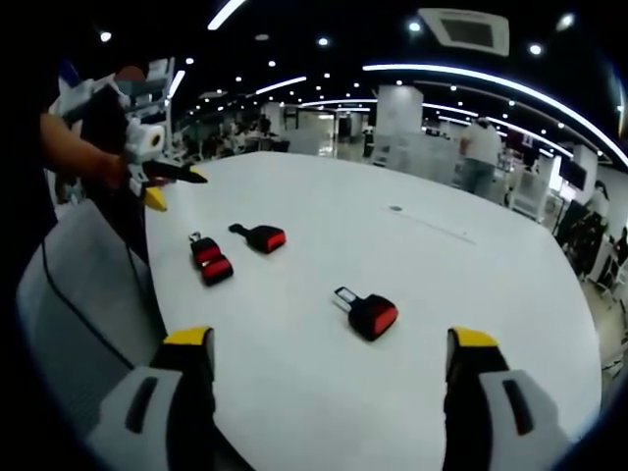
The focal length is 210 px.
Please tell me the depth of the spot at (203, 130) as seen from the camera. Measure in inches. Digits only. 182.4
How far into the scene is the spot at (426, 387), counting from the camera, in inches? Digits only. 6.2
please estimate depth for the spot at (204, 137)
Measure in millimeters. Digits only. 4701
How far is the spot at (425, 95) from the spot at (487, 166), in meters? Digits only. 4.069
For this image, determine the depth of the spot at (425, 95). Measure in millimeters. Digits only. 4240
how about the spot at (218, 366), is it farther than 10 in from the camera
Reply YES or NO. NO.
